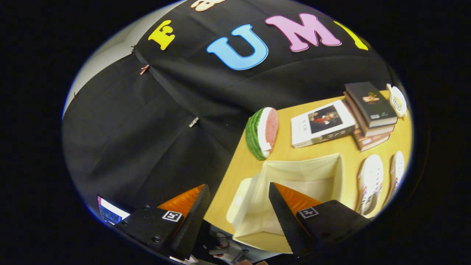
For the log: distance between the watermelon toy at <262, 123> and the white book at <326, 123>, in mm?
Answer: I'd say 275 mm.
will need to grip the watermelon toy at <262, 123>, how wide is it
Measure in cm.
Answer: Around 14.3 cm, I'd say.
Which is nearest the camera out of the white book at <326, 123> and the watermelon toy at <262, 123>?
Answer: The white book is closest.
